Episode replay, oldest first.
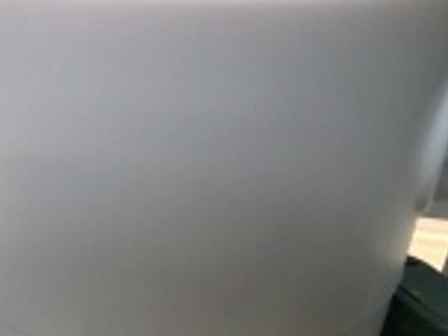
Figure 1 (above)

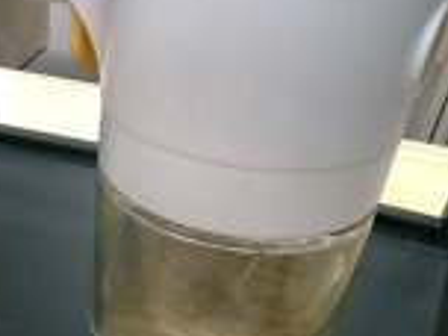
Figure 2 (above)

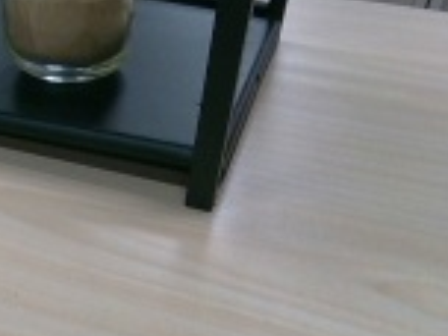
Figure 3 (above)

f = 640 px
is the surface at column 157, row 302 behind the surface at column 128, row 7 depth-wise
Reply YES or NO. NO
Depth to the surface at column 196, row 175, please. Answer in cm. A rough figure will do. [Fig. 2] 12
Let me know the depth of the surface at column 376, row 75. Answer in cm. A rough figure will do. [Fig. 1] 5
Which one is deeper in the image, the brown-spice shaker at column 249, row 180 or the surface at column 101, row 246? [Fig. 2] surface at column 101, row 246
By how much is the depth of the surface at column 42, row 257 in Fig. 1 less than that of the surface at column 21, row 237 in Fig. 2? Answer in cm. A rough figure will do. 19
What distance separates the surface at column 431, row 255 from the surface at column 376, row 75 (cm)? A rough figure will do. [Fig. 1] 32
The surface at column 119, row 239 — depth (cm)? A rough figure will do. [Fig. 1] 5
